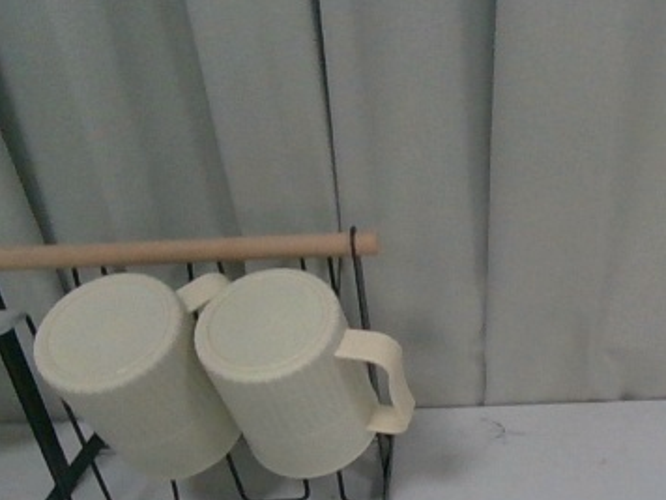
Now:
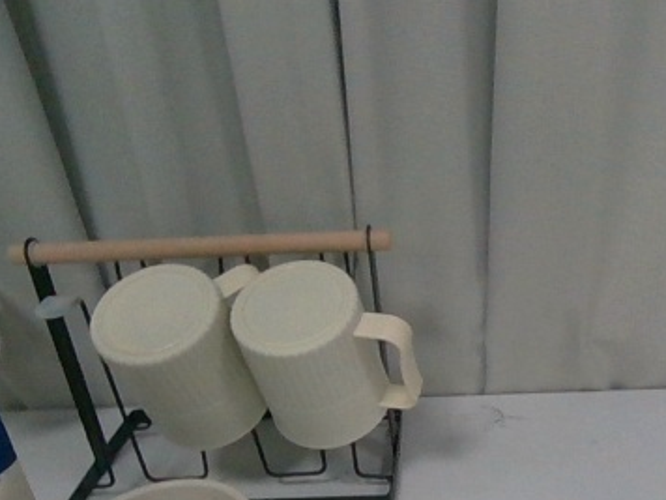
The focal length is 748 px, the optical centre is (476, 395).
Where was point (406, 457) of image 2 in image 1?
[398, 480]
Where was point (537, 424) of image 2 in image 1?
[542, 440]
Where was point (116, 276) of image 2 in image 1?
[74, 283]
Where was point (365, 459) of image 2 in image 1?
[353, 483]
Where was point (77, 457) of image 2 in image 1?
[35, 482]
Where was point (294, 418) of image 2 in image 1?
[271, 446]
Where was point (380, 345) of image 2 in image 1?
[366, 365]
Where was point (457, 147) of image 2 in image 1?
[453, 137]
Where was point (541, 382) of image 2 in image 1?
[546, 394]
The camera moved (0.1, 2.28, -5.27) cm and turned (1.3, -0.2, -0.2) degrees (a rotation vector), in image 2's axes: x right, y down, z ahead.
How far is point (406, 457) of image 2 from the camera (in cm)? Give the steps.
Match in image 1: (398, 480)
Lens distortion: small
Without the rotation = (398, 480) rotated by (-1.3, 0.2, 0.2) degrees = (400, 497)
Shift in y = 497 - 457 = 40 px
Pixels from centre = 497 - 395 = 102 px
Depth = (focal length · move down - pixels from centre · move ahead) / shift = (748 · 2.28 - 102 · (-5.27)) / 40 = (1705.44 - (-537.54)) / 40 = 2242.98 / 40 = 56.1 cm
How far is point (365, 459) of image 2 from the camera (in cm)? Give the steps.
Match in image 1: (353, 483)
Lens distortion: small
Without the rotation = (353, 483) rotated by (-1.3, 0.2, 0.2) degrees = (355, 500)
Shift in y = 500 - 459 = 41 px
Pixels from centre = 500 - 395 = 105 px
Depth = (focal length · move down - pixels from centre · move ahead) / shift = (748 · 2.28 - 105 · (-5.27)) / 41 = (1705.44 - (-553.35)) / 41 = 2258.79 / 41 = 55.1 cm
